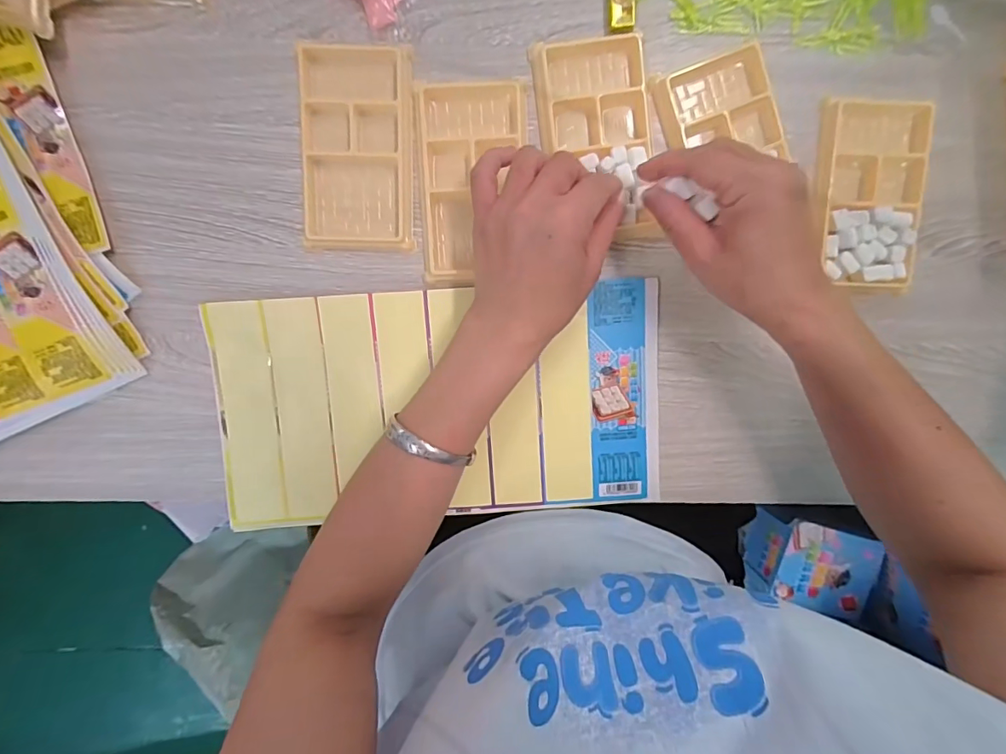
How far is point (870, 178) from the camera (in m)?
0.330
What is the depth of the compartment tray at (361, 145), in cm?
33.7
